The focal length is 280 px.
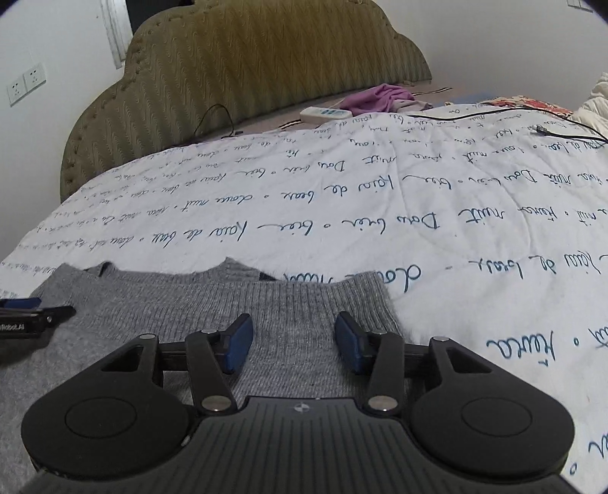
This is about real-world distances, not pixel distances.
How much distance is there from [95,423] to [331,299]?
0.373ft

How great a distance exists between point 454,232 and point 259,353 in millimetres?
154

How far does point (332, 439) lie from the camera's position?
4.7 cm

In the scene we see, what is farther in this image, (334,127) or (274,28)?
(274,28)

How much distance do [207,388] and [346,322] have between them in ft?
0.210

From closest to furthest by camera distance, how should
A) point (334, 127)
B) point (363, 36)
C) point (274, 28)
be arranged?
point (334, 127)
point (274, 28)
point (363, 36)

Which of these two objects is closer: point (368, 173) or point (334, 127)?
point (368, 173)

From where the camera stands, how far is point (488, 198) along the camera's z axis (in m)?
0.205

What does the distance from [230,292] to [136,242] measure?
182mm

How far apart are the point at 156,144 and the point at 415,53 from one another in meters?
1.574

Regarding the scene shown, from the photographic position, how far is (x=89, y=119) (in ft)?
2.136

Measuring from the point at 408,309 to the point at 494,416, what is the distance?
97 millimetres

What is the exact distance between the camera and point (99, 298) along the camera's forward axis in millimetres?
192

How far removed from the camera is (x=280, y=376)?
0.377ft

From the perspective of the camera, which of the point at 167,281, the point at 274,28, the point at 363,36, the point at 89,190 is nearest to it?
the point at 167,281

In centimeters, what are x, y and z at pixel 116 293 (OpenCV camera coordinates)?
(-15.3, 3.1, 19.4)

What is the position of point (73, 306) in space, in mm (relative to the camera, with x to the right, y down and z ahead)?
(-207, 47, 191)

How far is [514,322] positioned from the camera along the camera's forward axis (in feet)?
0.368

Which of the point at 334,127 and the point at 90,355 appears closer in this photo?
the point at 90,355

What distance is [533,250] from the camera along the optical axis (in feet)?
0.478

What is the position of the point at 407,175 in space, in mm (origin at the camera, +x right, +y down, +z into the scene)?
(106, -80, 262)

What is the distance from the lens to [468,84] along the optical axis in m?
1.285

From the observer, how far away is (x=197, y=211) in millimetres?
294
